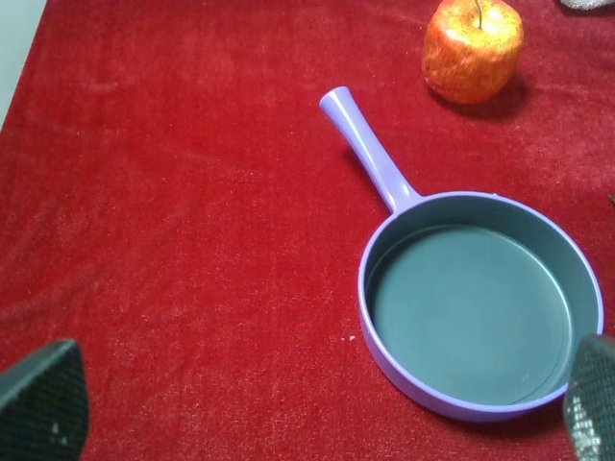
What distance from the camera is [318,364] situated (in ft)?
1.213

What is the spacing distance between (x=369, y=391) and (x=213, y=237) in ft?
0.500

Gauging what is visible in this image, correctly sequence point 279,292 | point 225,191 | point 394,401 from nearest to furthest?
point 394,401 → point 279,292 → point 225,191

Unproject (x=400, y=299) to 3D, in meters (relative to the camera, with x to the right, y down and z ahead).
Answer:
(0.063, 0.048, 0.390)

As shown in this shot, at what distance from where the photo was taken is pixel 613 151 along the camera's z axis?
0.457 metres

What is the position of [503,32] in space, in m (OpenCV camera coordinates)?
(0.145, -0.145, 0.437)

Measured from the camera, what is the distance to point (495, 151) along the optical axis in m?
0.458

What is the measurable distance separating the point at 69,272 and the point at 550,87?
0.405 m

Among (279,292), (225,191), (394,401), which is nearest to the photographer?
(394,401)

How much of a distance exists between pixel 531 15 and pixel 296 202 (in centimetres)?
29.6

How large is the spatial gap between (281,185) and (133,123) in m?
0.137

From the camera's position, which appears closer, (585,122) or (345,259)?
(345,259)

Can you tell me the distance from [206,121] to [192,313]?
0.169m

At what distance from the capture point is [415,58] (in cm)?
51.4

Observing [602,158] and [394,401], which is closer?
[394,401]

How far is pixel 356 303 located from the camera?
392mm

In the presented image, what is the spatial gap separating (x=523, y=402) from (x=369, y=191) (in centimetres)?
17.8

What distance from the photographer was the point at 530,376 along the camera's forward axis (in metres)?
0.362

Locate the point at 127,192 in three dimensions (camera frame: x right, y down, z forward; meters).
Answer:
(-0.134, -0.026, 0.441)

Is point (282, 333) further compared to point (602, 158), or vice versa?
point (602, 158)

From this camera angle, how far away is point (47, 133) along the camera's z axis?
47.1 centimetres

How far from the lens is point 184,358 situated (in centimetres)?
37.2

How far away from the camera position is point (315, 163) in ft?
1.489
